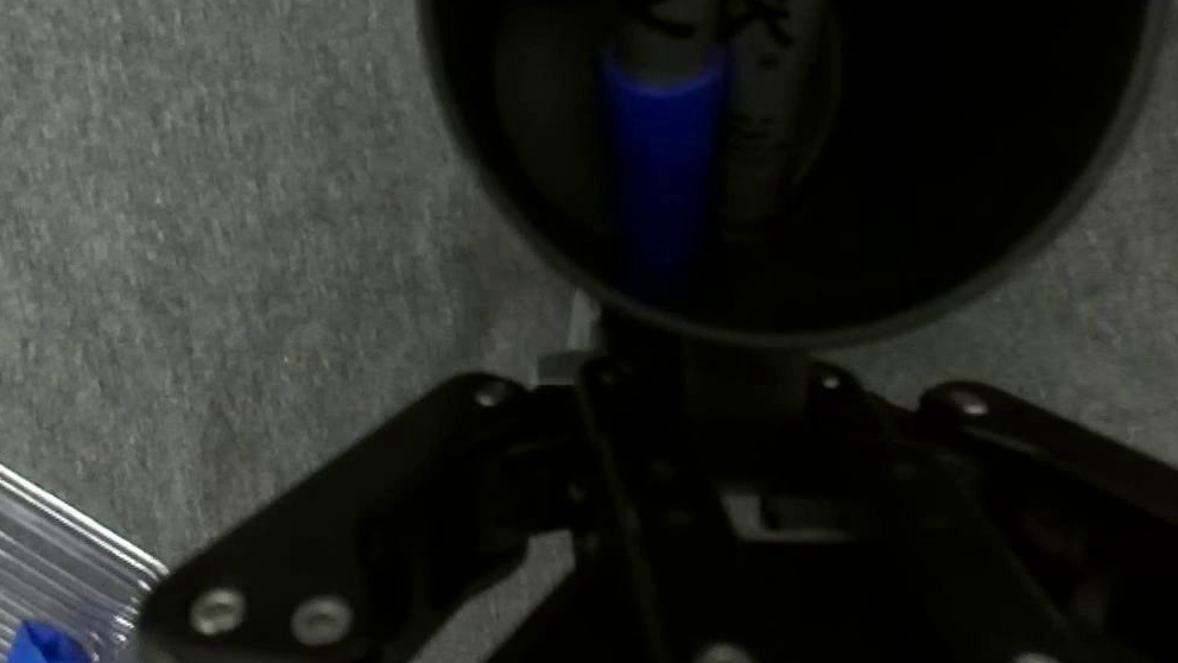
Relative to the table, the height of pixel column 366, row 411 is 0.00m.
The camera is 0.20m above the table.
